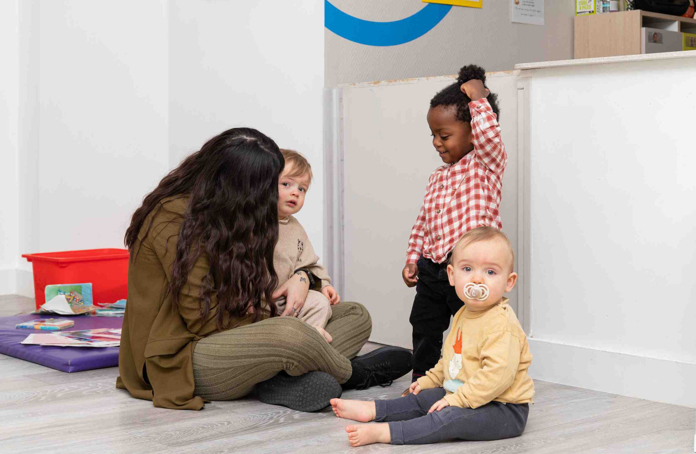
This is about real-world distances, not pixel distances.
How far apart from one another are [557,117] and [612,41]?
1.98 meters

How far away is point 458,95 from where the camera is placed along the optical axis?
7.32 feet

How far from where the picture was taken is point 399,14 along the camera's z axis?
11.3 feet

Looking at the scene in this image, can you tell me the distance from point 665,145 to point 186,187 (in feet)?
4.33

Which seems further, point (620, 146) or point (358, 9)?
point (358, 9)

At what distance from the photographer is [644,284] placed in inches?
88.2

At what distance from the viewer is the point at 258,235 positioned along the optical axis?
2.15 m

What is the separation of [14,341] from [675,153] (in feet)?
7.40

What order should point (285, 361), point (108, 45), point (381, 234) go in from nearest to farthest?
1. point (285, 361)
2. point (381, 234)
3. point (108, 45)

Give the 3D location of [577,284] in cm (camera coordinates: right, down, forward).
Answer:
(69, 17, 239)

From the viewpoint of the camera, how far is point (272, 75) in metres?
3.42

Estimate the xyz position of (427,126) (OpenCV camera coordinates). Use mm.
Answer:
(283, -358, 2842)

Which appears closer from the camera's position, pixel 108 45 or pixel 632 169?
pixel 632 169

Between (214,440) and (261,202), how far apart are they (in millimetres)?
640

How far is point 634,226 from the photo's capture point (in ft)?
7.40

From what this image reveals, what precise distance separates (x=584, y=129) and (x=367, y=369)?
0.96 m

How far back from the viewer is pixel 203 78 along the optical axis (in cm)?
390

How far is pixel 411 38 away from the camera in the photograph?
138 inches

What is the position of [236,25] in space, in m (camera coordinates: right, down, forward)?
(-0.51, -0.92, 3.62)

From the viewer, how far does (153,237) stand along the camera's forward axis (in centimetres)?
210

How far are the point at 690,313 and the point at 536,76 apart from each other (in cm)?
84

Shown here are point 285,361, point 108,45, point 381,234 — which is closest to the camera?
point 285,361

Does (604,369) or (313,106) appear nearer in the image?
(604,369)
